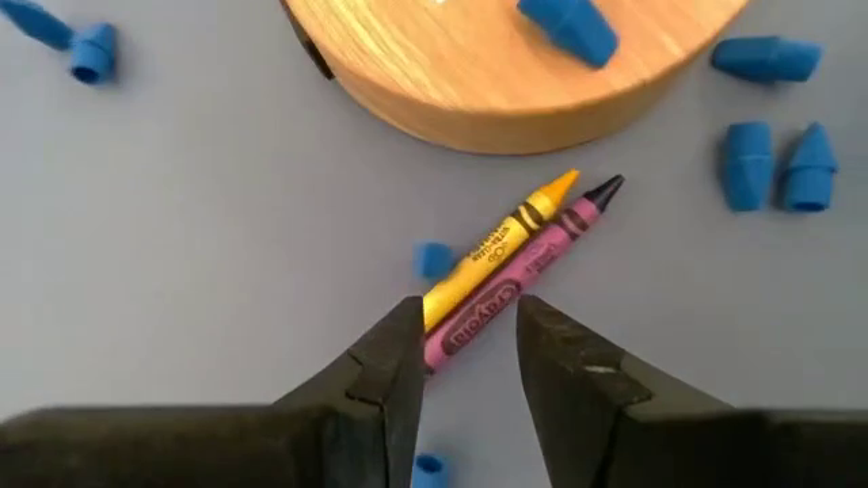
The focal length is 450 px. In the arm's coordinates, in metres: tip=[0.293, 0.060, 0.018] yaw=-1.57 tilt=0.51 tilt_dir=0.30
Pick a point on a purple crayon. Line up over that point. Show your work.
Purple crayon: at (522, 277)
Where the gripper would land: (480, 314)
Error right in the image: about 0.013 m
Error up in the image: about 0.011 m
Image right, in the arm's axes = (cos(yaw), sin(yaw)) = (cos(-1.57), sin(-1.57)) = (0.001, -1.000)
Image up, in the arm's axes = (-sin(yaw), cos(yaw)) = (1.000, 0.001)
Move = error right * image right + error up * image up = 0.013 * (0.001, -1.000) + 0.011 * (1.000, 0.001) = (0.011, -0.013) m
Goal = tip + move = (0.293, 0.060) + (0.011, -0.013) = (0.304, 0.047) m
Length of the move = sqrt(0.011^2 + (-0.013)^2) = 0.017 m
Already lined up (within 0.02 m)? 0.017 < 0.02, so yes
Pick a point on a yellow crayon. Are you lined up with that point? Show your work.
Yellow crayon: at (505, 244)
Where the gripper would land: (480, 314)
Error right in the image: about 0.008 m
Error up in the image: about 0.020 m
Image right, in the arm's axes = (cos(yaw), sin(yaw)) = (cos(-1.57), sin(-1.57)) = (0.001, -1.000)
Image up, in the arm's axes = (-sin(yaw), cos(yaw)) = (1.000, 0.001)
Move = error right * image right + error up * image up = 0.008 * (0.001, -1.000) + 0.020 * (1.000, 0.001) = (0.020, -0.008) m
Goal = tip + move = (0.293, 0.060) + (0.020, -0.008) = (0.313, 0.052) m
Length of the move = sqrt(0.020^2 + (-0.008)^2) = 0.022 m
Lined up (within 0.02 m)? 0.022 >= 0.02, so no
